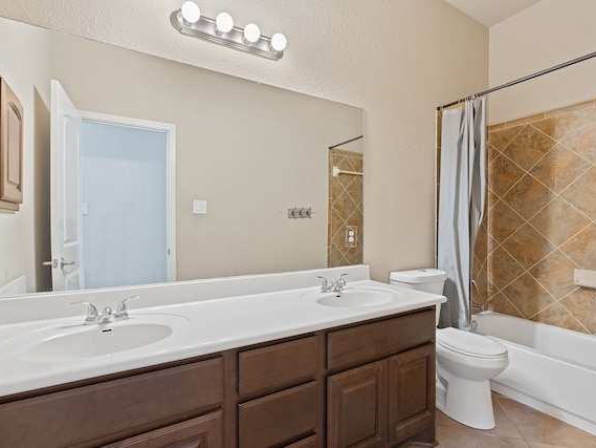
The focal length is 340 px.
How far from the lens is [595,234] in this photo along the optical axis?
2.30 metres

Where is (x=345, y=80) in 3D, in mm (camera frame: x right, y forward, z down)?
(293, 2084, -891)

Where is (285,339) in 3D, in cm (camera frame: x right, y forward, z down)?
(-5, 122, 42)

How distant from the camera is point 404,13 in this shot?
2.35 meters

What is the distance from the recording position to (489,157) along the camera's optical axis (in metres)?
2.98

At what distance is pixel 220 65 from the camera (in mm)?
1675

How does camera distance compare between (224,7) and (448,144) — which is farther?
(448,144)

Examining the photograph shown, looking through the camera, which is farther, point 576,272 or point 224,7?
point 576,272

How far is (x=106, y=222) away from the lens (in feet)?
4.65

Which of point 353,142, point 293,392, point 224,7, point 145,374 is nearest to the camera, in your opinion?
point 145,374

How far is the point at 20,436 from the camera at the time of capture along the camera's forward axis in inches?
31.4

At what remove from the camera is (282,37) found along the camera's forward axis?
1761 millimetres

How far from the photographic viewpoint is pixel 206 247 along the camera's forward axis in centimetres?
166

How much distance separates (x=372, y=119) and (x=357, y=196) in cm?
54

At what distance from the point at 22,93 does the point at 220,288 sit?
1115 mm

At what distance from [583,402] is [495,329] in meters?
0.93

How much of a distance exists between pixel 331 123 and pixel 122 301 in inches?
58.0

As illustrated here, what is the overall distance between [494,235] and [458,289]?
818 mm

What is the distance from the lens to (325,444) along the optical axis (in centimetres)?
132

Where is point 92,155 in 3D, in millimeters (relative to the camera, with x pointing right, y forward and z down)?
(-849, 1389, -281)

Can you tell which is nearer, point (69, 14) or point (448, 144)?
point (69, 14)

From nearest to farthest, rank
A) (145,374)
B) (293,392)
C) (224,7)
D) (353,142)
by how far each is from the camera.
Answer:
(145,374) < (293,392) < (224,7) < (353,142)

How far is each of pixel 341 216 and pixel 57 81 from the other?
154cm
